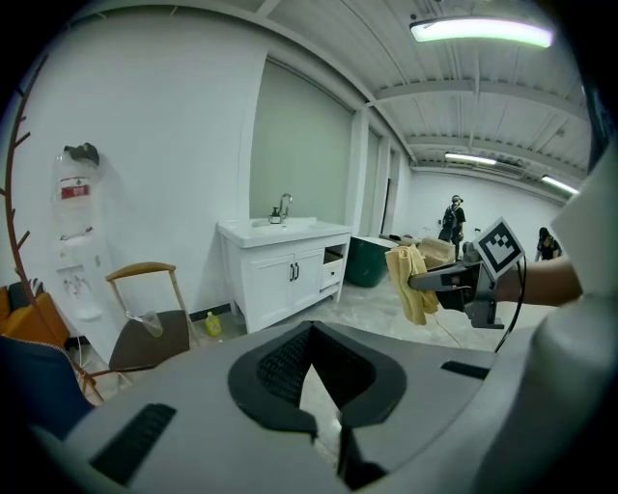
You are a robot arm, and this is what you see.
Q1. Find the white sink cabinet and give the pixel. It may not be in the frame, in which case answer "NOT_FOUND".
A1. <284, 276>

Q2. How much further away from here is the point at <311, 375> than the yellow cloth @ <403, 274>? It may not be in the frame, in which case answer "NOT_FOUND".
A2. Something like 524 mm.

